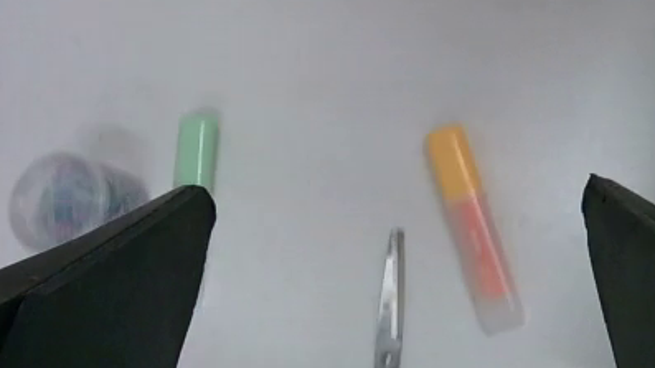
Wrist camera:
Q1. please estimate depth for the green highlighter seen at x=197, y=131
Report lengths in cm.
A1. 41.1cm.

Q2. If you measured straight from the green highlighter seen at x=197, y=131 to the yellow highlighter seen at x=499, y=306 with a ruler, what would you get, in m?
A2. 0.213m.

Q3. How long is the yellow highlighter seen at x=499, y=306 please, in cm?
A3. 11.8cm.

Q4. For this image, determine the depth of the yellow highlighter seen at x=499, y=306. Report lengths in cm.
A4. 35.6cm.

